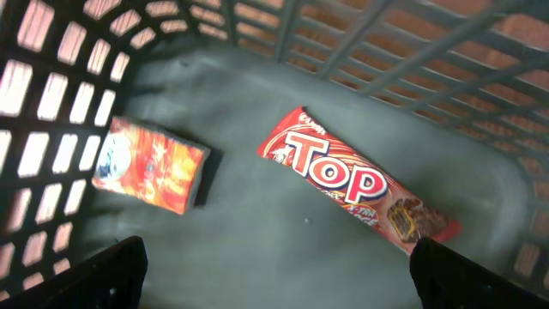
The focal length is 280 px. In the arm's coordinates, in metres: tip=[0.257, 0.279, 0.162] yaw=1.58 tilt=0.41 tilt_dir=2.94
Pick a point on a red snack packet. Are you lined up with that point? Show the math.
Red snack packet: pixel (300, 145)
Going straight down, the gripper lands at: (259, 184)
Offset right in the picture ≈ 0.031 m
Offset up in the picture ≈ 0.035 m
Picture right, in the arm's axes = (cos(yaw), sin(yaw)) = (cos(1.58), sin(1.58)) = (-0.009, 1.000)
Picture up, in the arm's axes = (-sin(yaw), cos(yaw)) = (-1.000, -0.009)
Move = offset right · picture right + offset up · picture up = 0.031 · (-0.009, 1.000) + 0.035 · (-1.000, -0.009) = (-0.035, 0.031) m
Goal = tip + move = (0.257, 0.279) + (-0.035, 0.031) = (0.222, 0.310) m
Length of the move = √((-0.035)² + 0.031²) = 0.047 m
Lined up (within 0.02 m)? 0.047 ≥ 0.02, so no
